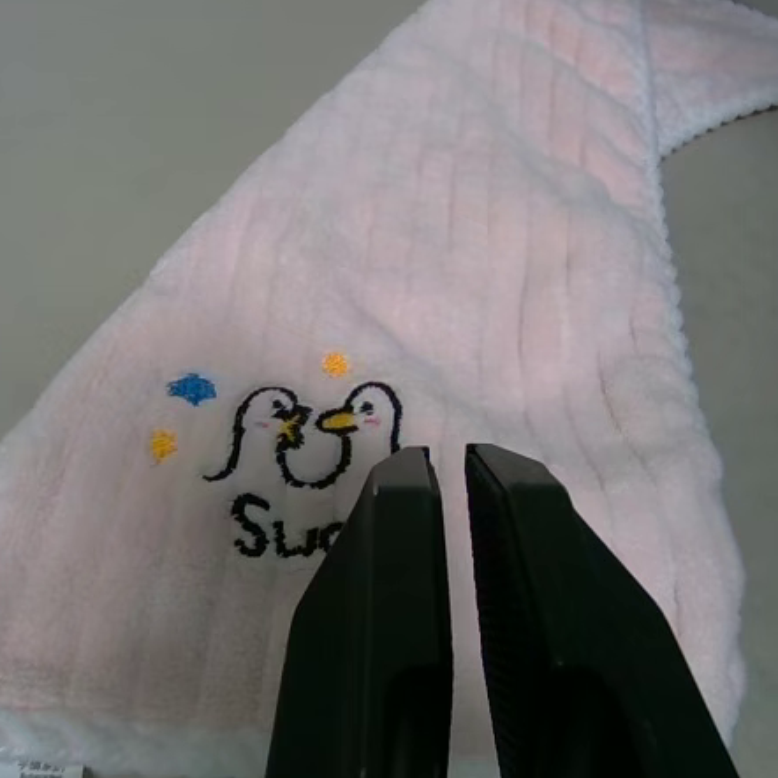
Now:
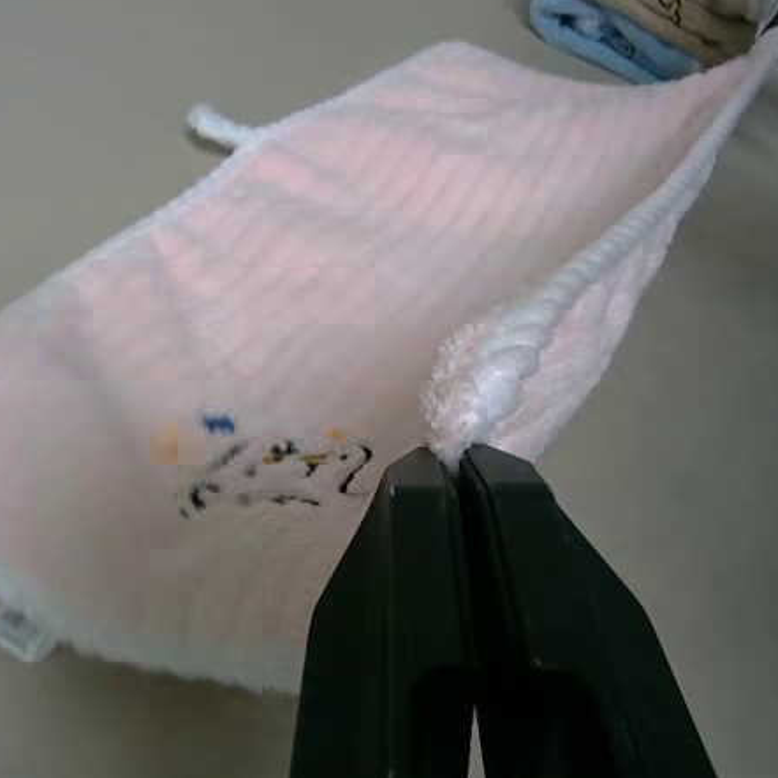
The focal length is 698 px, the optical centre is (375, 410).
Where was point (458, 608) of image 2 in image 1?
on the gripper
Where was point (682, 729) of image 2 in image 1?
on the gripper
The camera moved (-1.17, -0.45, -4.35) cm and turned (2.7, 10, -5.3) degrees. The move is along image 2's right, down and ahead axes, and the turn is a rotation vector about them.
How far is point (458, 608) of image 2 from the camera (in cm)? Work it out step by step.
In image 1: it moves with the camera, so can't triangulate
Estimated depth ≈ 6.3 cm
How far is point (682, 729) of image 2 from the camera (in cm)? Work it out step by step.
In image 1: it moves with the camera, so can't triangulate
Estimated depth ≈ 5.7 cm
